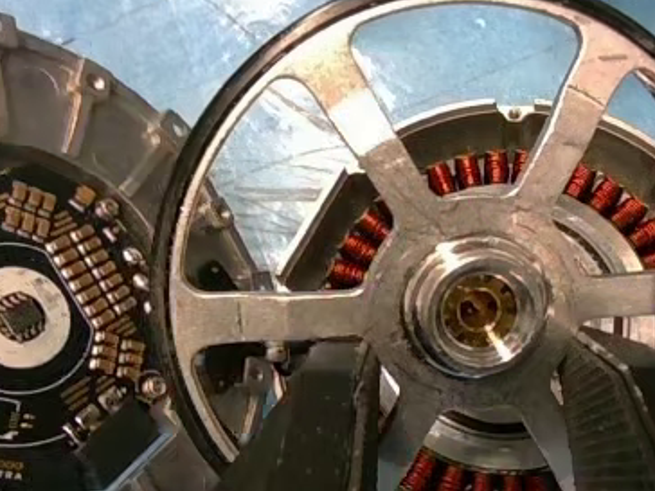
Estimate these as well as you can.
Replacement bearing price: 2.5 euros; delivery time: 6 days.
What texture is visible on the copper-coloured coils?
The coils have a finely ridged texture formed by closely wound wire.
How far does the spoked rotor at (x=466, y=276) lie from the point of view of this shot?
Around 0.093 m
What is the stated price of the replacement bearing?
The stated price of the replacement bearing is 2.5 euros.
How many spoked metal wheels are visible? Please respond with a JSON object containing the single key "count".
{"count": 1}
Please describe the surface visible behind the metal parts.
The parts are set against a light blue surface with scuffs and shiny reflections.
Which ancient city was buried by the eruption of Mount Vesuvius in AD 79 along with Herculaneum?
The city of Pompeii was buried by that eruption.
